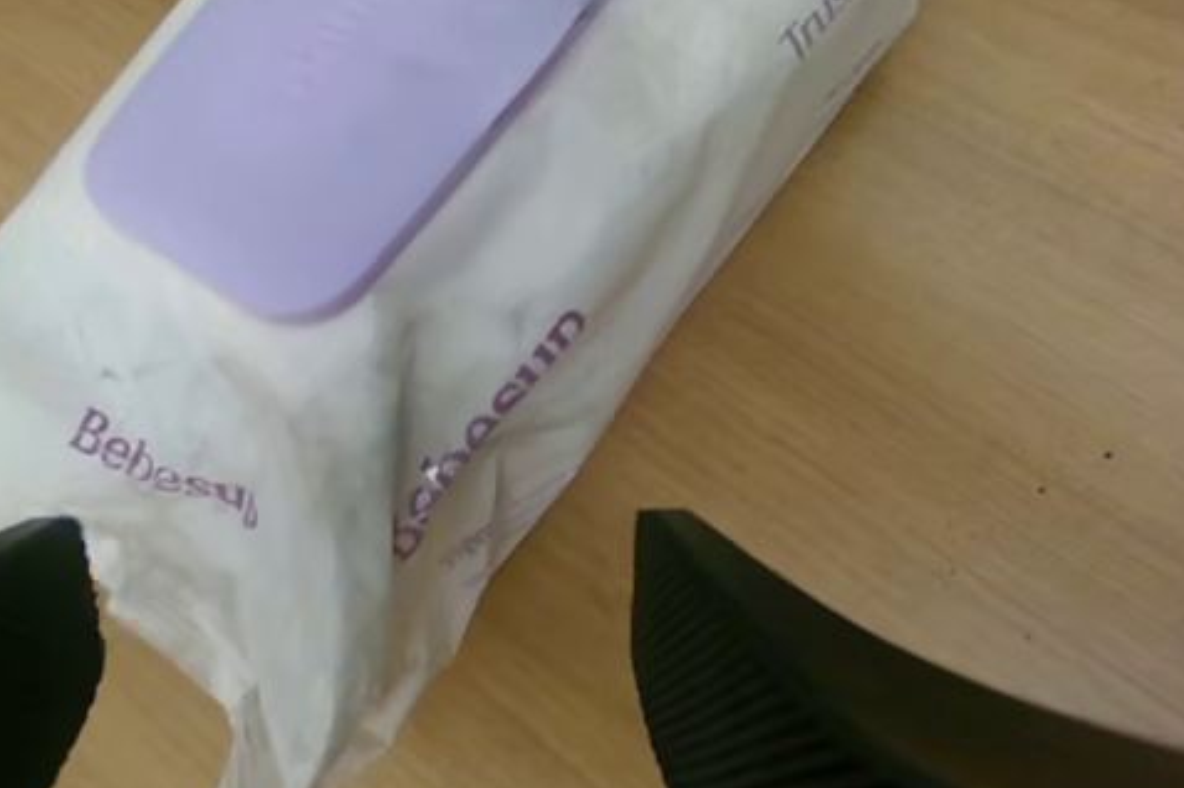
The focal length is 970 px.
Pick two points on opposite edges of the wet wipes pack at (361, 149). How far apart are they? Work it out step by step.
Physical size ≈ 11.7 cm
Edge pixels: (171, 13), (650, 356)
Apparent size = √((650 - 171)² + (356 - 13)²) = 589 px
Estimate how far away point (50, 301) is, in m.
0.181
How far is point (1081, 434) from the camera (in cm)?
18.3
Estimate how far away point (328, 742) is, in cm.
14.8
